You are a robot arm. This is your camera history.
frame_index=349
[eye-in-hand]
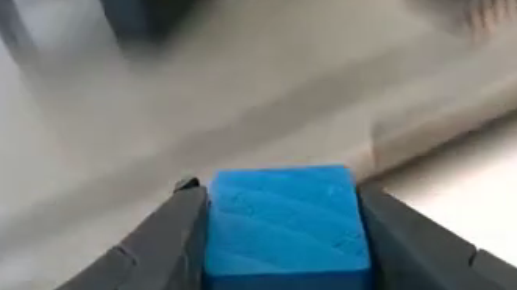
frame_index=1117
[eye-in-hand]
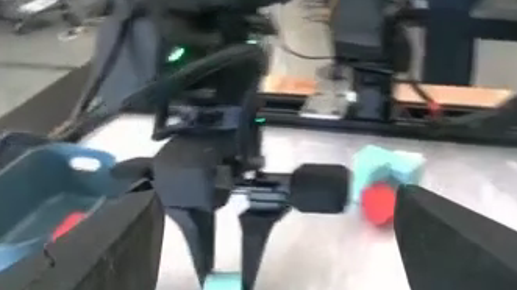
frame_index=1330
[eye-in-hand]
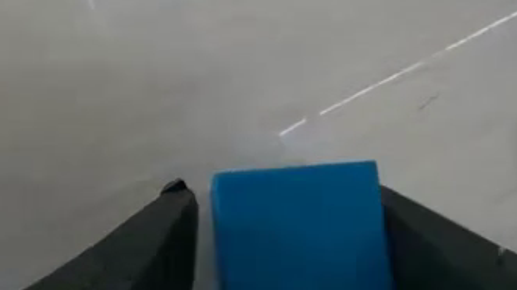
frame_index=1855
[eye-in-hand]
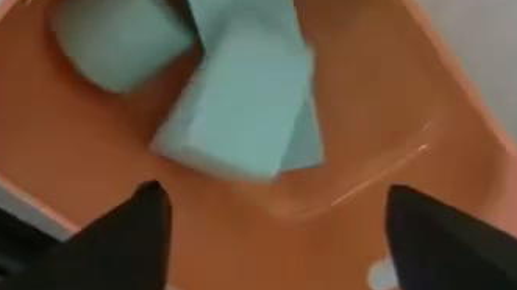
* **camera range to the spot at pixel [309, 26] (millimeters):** 177
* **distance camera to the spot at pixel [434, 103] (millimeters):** 196
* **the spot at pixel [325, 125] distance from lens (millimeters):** 202
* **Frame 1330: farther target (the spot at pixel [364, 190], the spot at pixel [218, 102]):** spot at pixel [218, 102]
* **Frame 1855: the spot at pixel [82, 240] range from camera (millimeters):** 77
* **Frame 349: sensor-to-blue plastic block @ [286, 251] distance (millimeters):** 93
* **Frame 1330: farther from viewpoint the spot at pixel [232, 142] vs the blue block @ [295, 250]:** spot at pixel [232, 142]
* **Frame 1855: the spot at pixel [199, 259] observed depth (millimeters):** 179
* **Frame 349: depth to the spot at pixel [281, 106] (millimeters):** 1966
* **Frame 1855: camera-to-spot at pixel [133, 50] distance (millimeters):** 158
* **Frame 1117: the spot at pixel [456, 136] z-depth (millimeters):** 607
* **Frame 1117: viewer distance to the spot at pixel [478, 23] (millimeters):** 908
